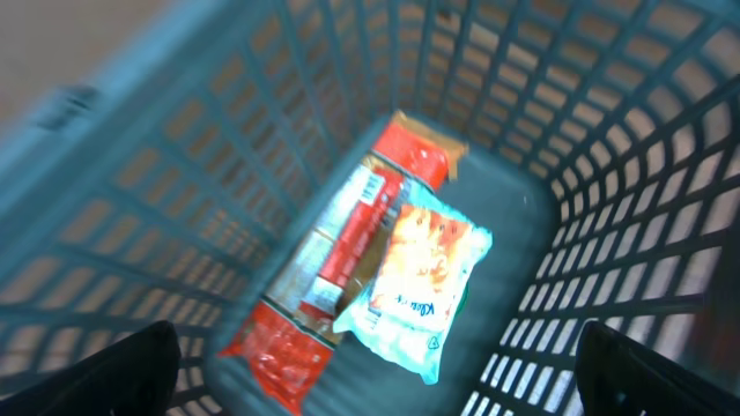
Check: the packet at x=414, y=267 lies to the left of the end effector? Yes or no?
No.

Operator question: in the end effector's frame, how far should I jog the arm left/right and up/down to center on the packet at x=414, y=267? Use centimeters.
The gripper should go 3.4cm to the right and 10.0cm down.

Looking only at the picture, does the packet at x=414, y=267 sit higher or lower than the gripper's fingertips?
The packet at x=414, y=267 is higher in the picture.

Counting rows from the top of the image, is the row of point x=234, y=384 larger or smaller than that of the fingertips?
The row number is larger for point x=234, y=384.

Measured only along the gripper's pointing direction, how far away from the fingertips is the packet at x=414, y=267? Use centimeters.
Around 17.6cm to go.

